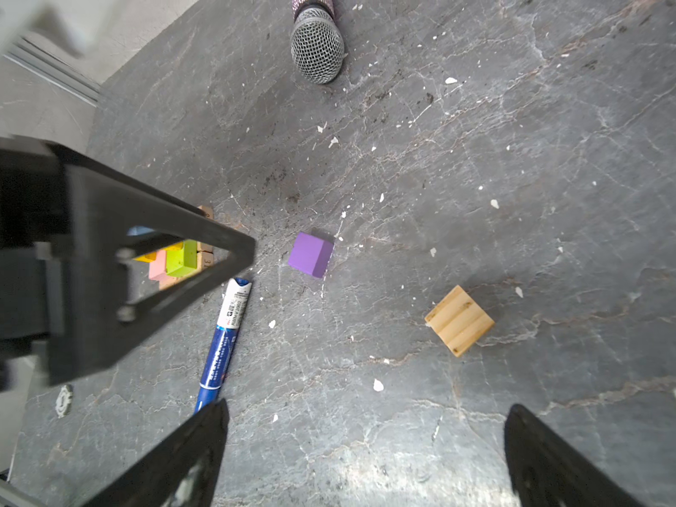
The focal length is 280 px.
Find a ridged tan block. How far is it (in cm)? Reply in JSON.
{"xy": [457, 319], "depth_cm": 17.3}
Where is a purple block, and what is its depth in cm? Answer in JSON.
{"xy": [311, 252], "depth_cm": 23.4}
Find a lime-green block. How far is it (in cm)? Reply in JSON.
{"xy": [181, 259], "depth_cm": 29.2}
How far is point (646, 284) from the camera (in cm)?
14.8
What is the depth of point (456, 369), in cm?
18.0
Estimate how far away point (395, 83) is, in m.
0.25
